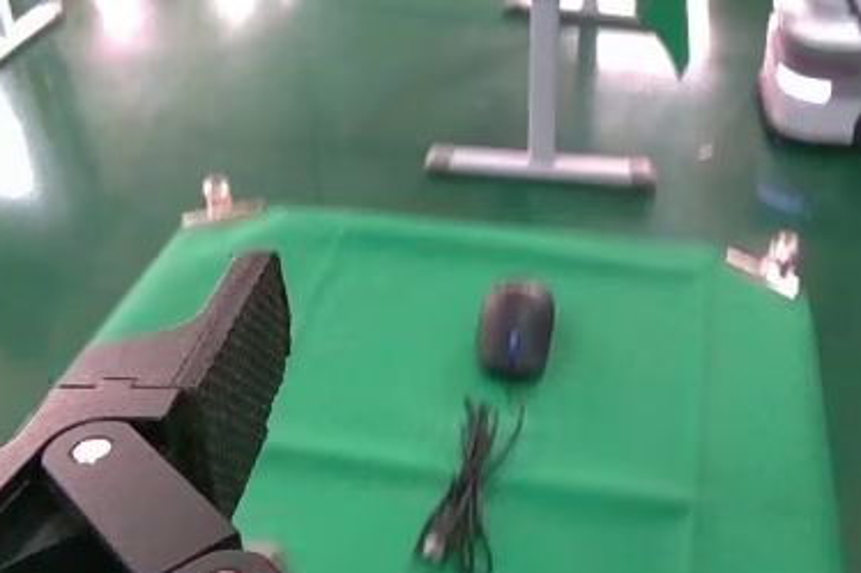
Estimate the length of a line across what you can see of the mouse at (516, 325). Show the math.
Physical size ≈ 8.4 cm
Edges: (508, 380), (523, 280)
Apparent size = √((523 − 508)² + (380 − 280)²) = 101 px
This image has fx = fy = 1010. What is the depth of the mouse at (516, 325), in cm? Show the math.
Distance = focal length × physical size ÷ apparent size = 1010 × 8.4 ÷ 101 = 84.0 cm
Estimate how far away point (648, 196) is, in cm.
227.7
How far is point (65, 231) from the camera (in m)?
2.119
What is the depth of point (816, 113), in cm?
239.3
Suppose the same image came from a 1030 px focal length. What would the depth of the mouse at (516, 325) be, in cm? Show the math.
Distance = focal length × physical size ÷ apparent size = 1030 × 8.4 ÷ 101 = 85.7 cm
